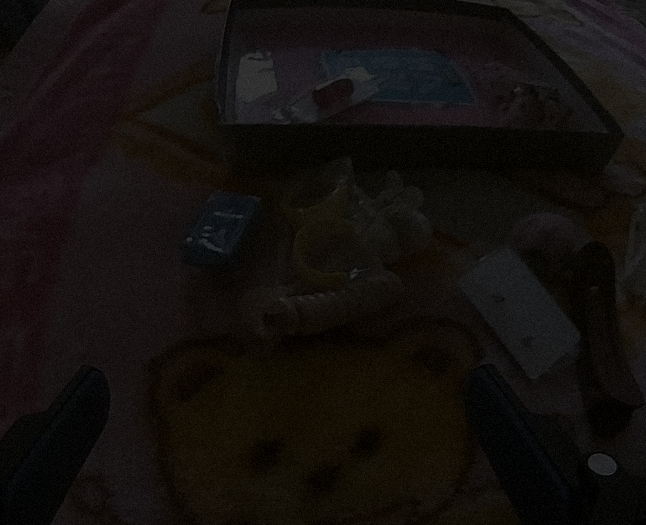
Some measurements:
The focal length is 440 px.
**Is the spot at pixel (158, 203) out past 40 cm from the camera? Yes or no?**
No.

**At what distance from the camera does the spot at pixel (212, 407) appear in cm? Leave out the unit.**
17.6

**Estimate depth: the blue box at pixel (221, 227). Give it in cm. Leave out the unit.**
21.0

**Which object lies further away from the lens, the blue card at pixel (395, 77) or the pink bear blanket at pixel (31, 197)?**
blue card

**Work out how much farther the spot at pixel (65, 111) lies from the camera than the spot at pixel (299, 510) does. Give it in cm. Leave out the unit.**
15.4

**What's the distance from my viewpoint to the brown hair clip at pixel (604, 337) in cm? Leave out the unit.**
19.1

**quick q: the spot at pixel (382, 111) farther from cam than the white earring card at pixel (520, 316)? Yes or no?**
Yes.

